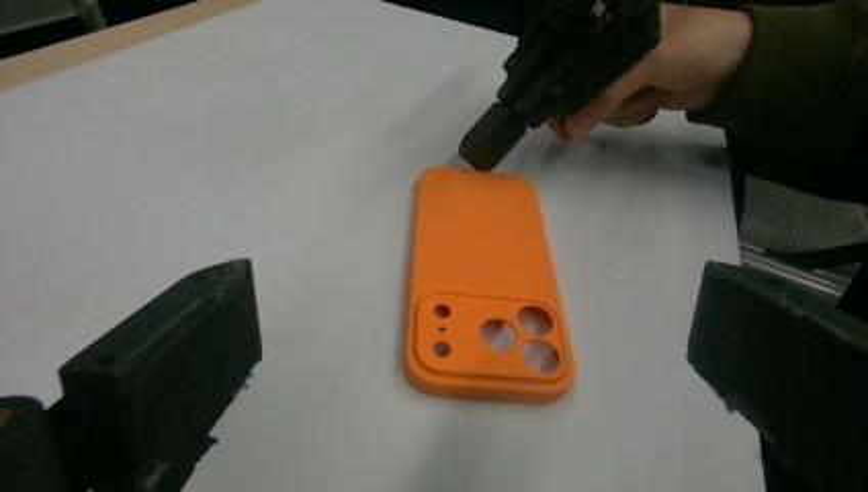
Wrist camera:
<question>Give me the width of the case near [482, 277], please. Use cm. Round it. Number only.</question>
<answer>7</answer>
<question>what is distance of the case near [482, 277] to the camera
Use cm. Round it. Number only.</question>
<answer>22</answer>
